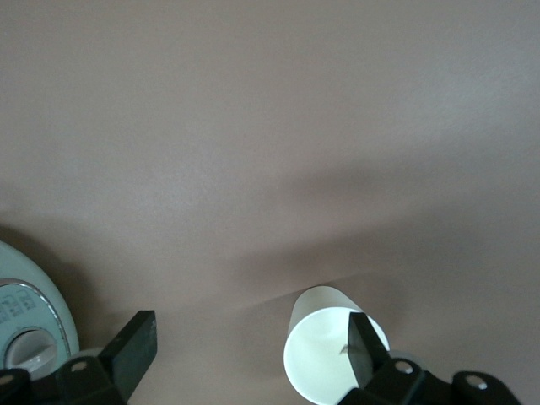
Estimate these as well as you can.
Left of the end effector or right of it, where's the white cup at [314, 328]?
right
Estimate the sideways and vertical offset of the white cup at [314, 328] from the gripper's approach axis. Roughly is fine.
5 centimeters right / 7 centimeters down
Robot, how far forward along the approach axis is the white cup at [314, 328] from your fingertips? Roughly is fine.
about 15 centimeters
